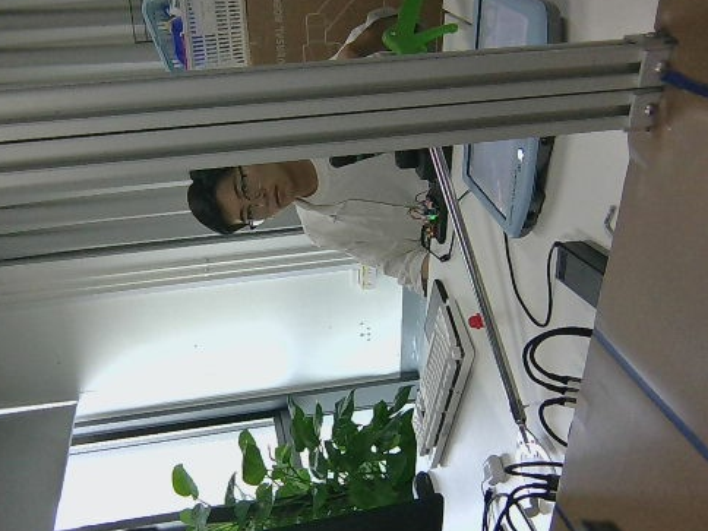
(1) What's the distance from my viewpoint to pixel [688, 243] (meters)?
Solution: The z-distance from the camera to pixel [688, 243] is 0.515m.
(2) From where the camera stands, is pixel [505, 465] or pixel [574, 37] closer?
Solution: Looking at pixel [505, 465] and pixel [574, 37], what sits nearer the lens is pixel [574, 37].
(3) How much distance lies between pixel [505, 465] and pixel [540, 243], point to point (meters)?
Solution: The distance separating pixel [505, 465] and pixel [540, 243] is roughly 0.410m.
